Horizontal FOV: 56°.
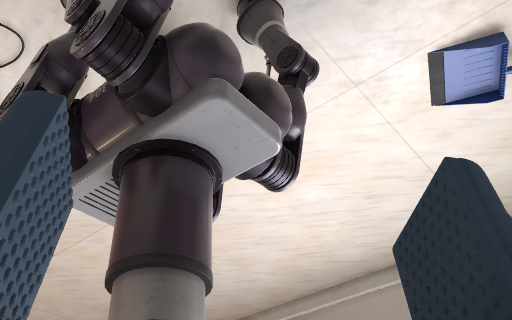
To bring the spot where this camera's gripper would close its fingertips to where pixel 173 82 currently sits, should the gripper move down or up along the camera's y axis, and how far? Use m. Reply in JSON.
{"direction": "up", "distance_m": 0.129}

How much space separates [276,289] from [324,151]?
124.1cm

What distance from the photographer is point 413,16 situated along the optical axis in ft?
4.423

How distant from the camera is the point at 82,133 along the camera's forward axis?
86.6 centimetres

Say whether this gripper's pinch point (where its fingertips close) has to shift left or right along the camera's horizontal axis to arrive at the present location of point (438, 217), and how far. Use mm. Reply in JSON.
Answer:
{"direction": "right", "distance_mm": 48}

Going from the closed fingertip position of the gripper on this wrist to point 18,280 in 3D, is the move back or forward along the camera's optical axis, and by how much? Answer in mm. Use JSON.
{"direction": "back", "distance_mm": 34}

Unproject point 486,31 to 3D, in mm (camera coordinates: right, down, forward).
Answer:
(669, -373, 1402)

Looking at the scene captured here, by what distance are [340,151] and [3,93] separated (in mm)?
1153

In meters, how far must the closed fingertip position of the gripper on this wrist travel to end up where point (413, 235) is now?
0.048

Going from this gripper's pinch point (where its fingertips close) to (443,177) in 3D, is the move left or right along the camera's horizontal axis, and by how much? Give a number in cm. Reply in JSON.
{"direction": "right", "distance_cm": 5.0}

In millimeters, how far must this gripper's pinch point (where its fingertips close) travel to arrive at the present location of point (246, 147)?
696

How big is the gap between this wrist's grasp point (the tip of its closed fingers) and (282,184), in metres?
0.882

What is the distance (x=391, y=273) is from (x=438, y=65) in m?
1.415

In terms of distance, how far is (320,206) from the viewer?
2.095 metres

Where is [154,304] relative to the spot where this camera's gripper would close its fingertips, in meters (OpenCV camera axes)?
(-0.136, 0.189, 0.520)

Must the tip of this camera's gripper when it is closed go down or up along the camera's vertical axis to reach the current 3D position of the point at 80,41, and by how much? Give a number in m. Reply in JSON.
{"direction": "up", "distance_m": 0.183}

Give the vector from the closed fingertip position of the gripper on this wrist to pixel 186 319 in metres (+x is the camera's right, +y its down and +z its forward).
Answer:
(-0.094, 0.212, 0.528)

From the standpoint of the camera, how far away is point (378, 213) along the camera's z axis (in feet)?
7.100

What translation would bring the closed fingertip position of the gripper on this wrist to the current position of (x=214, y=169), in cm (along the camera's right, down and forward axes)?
(-7.2, 1.1, 72.4)

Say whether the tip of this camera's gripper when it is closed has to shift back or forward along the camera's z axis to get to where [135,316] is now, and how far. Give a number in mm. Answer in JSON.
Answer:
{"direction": "forward", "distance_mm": 511}
